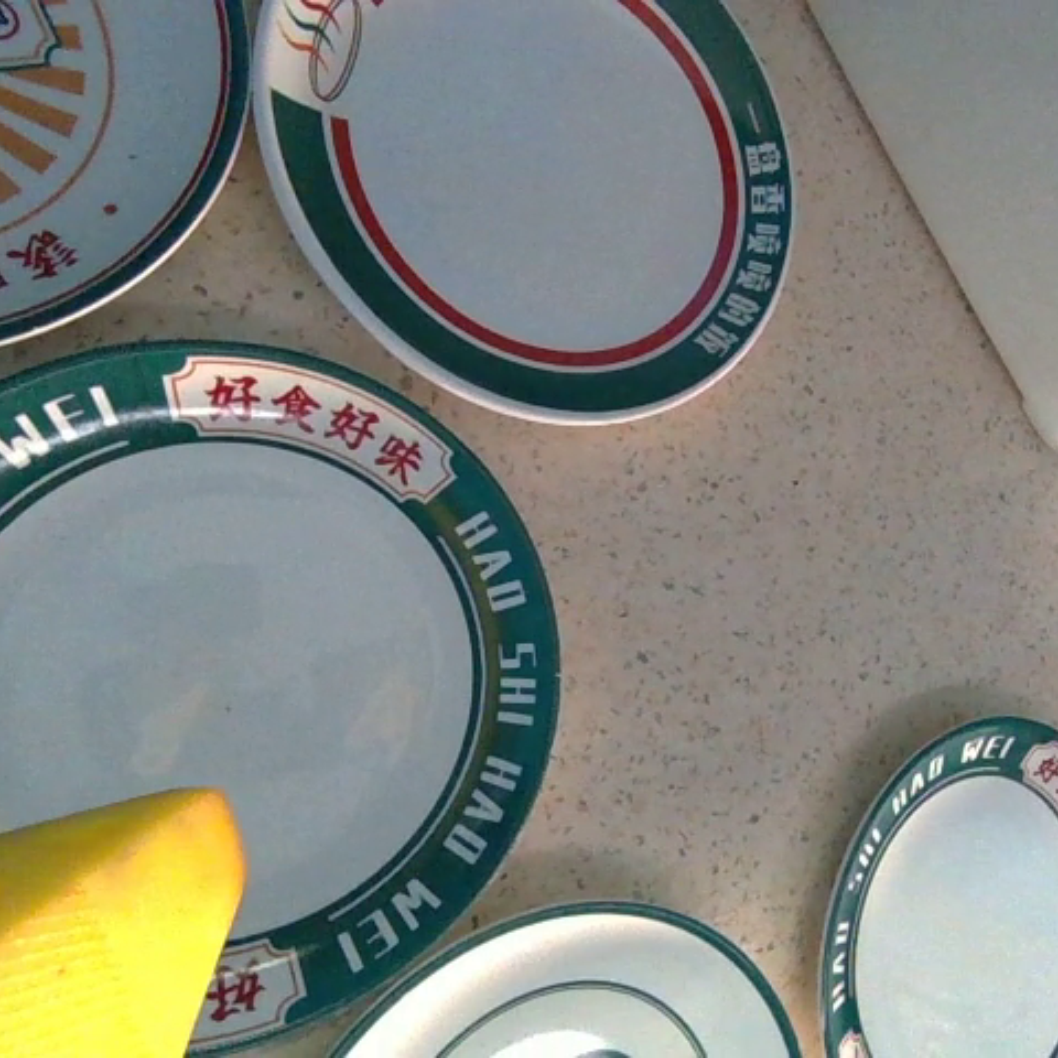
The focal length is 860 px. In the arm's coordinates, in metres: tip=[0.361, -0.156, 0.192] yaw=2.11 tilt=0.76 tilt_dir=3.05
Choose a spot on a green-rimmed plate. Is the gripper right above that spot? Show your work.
Green-rimmed plate: pixel (538, 192)
Where the gripper would land: (366, 709)
Offset right in the picture ≈ 0.049 m
Offset up in the picture ≈ 0.167 m
Picture right, in the arm's axes = (cos(yaw), sin(yaw)) = (cos(2.11), sin(2.11)) = (-0.513, 0.858)
Picture up, in the arm's axes = (-sin(yaw), cos(yaw)) = (-0.858, -0.513)
Move = offset right * picture right + offset up * picture up = 0.049 * (-0.513, 0.858) + 0.167 * (-0.858, -0.513) = (-0.168, -0.044) m
Target = tip + move = (0.361, -0.156) + (-0.168, -0.044) = (0.193, -0.200) m
Distance to move = sqrt((-0.168)^2 + (-0.044)^2) = 0.174 m
Lined up (within 0.02 m)? 0.174 >= 0.02, so no
